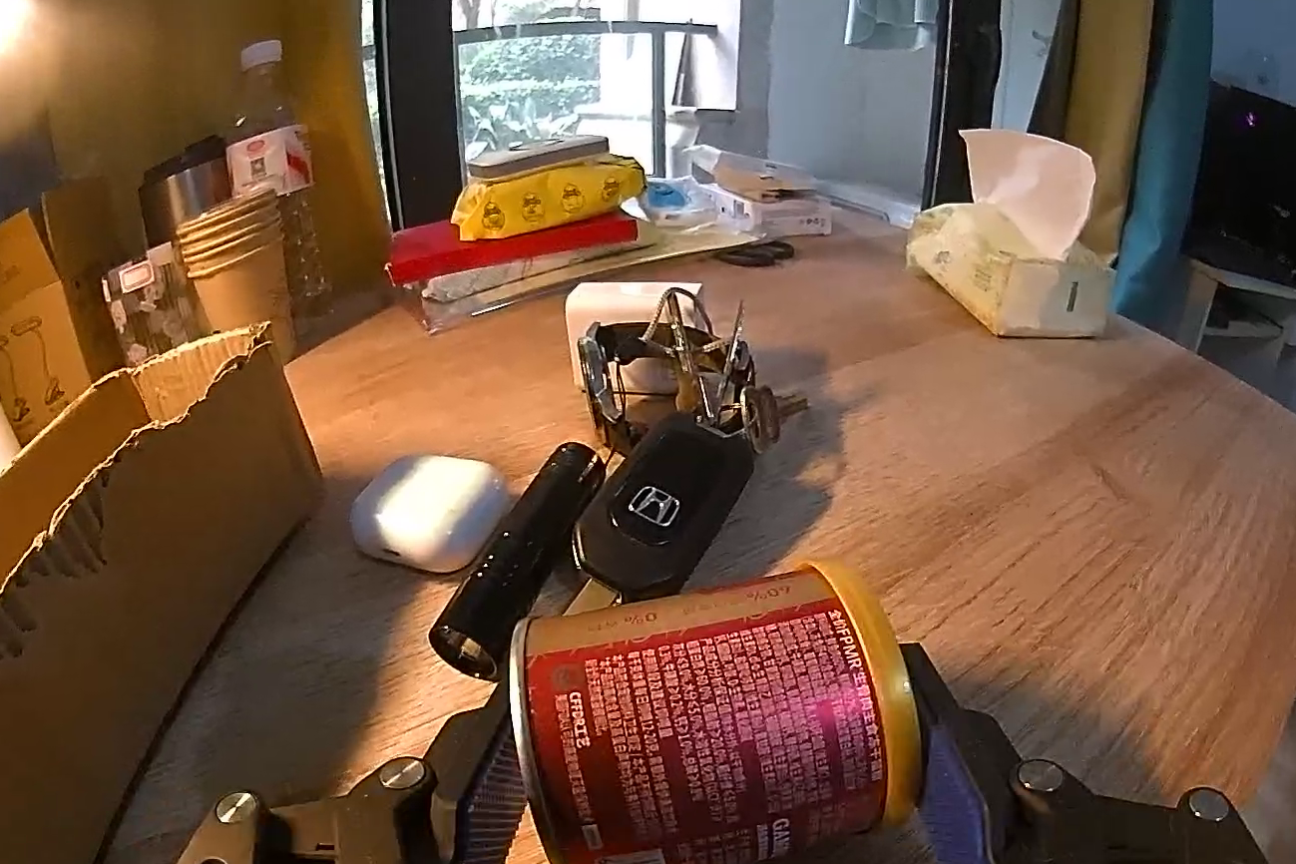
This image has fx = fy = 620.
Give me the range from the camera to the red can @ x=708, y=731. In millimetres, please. 87 millimetres
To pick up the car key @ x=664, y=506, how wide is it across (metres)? 0.035 metres
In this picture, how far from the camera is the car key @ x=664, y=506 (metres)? 0.174 metres
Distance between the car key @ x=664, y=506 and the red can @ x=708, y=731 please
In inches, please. 3.7 inches
